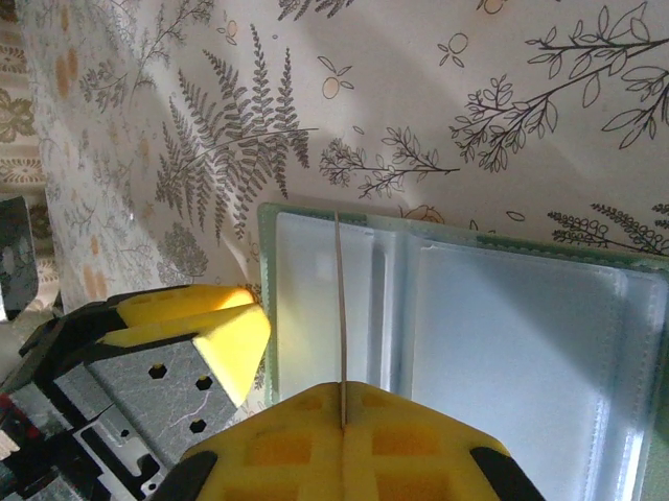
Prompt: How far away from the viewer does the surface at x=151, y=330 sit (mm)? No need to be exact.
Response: About 158 mm

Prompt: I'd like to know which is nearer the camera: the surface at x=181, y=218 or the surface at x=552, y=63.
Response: The surface at x=552, y=63

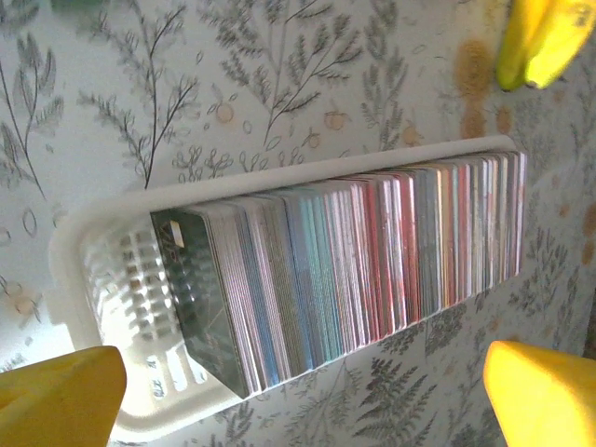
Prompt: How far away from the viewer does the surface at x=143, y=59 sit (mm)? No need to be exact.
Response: About 162 mm

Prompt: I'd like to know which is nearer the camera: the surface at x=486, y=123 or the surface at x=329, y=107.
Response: The surface at x=329, y=107

